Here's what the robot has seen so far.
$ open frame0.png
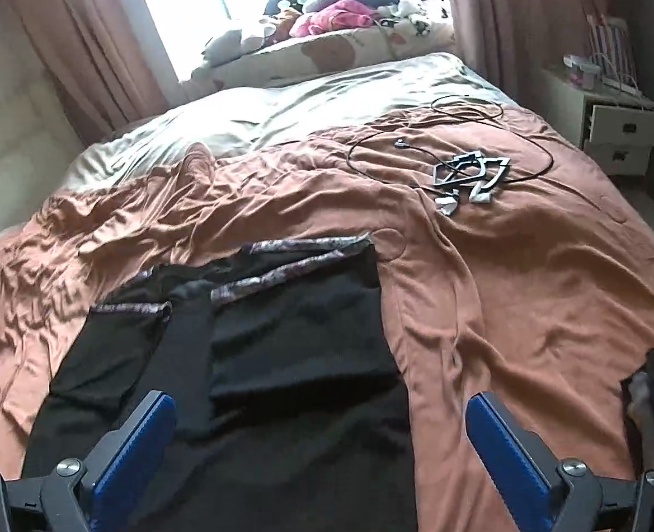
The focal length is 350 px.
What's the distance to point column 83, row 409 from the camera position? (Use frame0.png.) 36.7 centimetres
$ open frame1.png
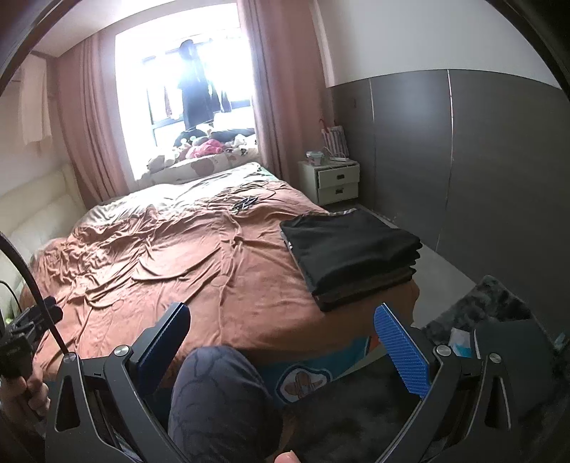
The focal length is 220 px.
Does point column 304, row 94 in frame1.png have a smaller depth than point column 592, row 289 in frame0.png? no
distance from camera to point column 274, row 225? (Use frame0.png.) 53.6 centimetres
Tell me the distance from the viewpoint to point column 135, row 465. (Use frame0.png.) 7.5 centimetres
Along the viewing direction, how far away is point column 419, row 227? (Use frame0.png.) 44.6 centimetres
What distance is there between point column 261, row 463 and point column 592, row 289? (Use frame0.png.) 37.7 centimetres
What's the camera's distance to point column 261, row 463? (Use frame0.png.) 26.9 centimetres
